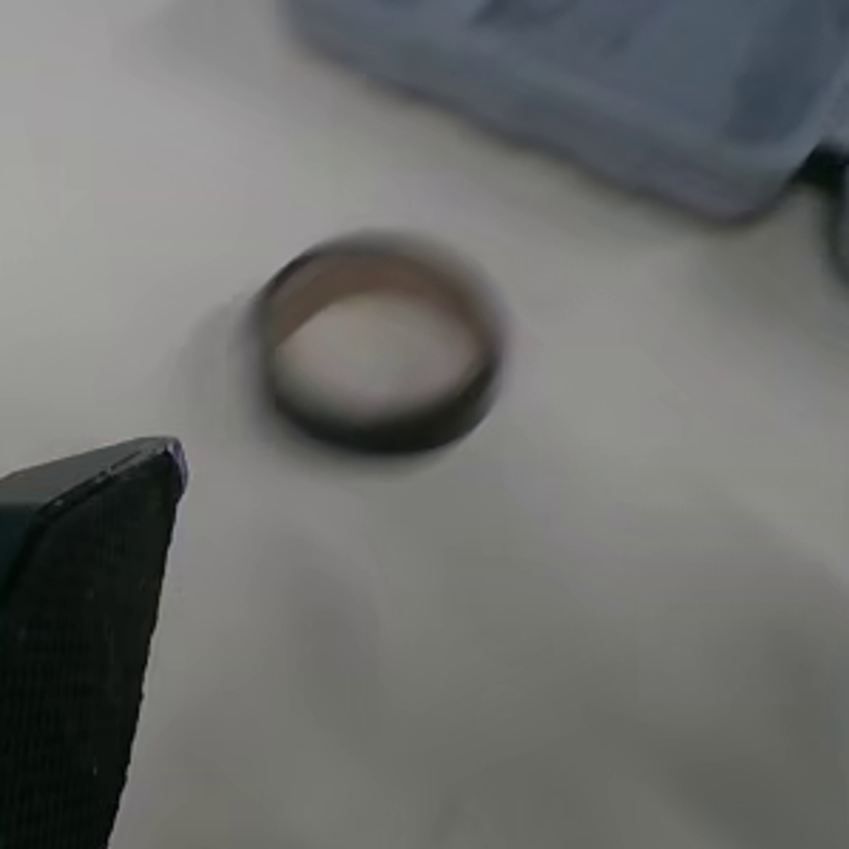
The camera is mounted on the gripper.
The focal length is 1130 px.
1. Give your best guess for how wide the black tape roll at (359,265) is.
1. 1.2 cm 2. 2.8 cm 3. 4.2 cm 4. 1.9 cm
3
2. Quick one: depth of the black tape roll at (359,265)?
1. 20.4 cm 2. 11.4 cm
1
